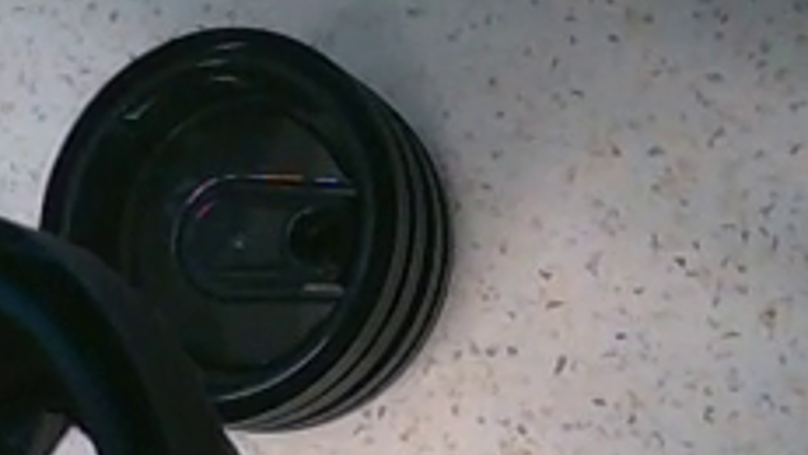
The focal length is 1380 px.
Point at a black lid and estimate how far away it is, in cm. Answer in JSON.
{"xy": [236, 173], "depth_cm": 32.4}
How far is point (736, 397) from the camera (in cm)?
30.4
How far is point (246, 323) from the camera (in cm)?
31.9
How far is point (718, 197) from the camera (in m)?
0.310
